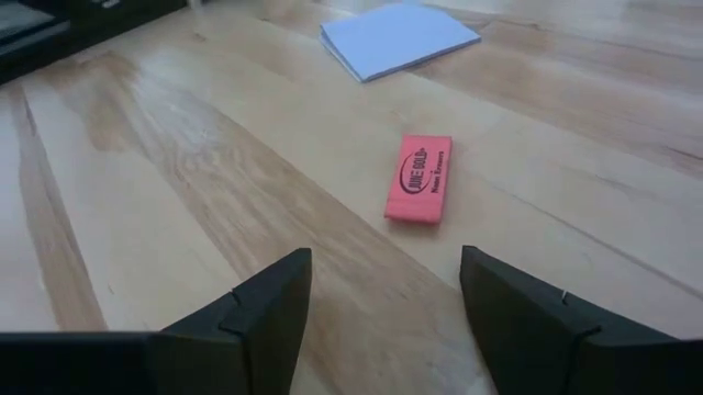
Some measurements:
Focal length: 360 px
Input: Is the pink eraser at (419, 187) rightward of where the gripper currently is?
(A) No
(B) Yes
Output: (B)
